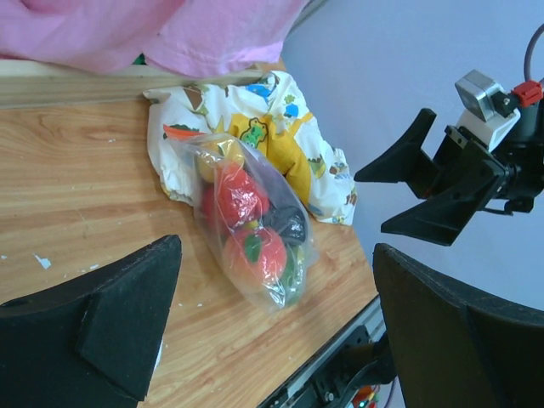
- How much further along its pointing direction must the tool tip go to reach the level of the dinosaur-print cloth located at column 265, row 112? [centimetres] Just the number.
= 38.7
